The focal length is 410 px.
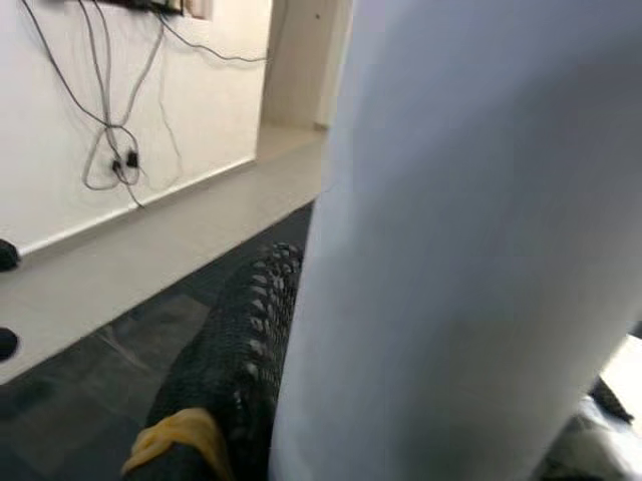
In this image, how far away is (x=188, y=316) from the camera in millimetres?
294

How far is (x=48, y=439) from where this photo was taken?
0.650ft

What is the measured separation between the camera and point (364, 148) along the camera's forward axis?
0.174 feet

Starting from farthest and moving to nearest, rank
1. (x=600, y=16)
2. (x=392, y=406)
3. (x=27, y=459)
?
(x=27, y=459)
(x=392, y=406)
(x=600, y=16)

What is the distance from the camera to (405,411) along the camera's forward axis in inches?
2.37

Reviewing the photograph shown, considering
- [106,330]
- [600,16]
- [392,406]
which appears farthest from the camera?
[106,330]

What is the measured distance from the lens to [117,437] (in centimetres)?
20.6

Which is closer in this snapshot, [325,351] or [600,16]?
[600,16]

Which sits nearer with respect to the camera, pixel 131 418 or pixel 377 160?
pixel 377 160

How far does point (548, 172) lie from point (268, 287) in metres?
0.049

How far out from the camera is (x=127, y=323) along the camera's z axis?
27.5 cm

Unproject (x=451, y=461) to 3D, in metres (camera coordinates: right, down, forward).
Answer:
(0.020, 0.035, 0.062)

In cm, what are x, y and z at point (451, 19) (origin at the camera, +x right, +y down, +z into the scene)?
(1.4, -2.3, 4.3)

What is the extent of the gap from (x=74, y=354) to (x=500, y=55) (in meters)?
0.276

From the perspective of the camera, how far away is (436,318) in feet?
0.179

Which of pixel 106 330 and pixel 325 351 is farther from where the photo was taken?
pixel 106 330

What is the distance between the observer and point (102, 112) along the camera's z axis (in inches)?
48.97

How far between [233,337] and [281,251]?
0.101ft

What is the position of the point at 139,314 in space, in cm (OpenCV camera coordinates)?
(-12.7, 5.6, 28.4)

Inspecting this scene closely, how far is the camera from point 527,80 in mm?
44

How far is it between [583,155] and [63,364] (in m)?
0.274

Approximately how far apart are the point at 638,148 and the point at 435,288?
0.029 meters

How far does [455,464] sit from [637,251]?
0.131 feet
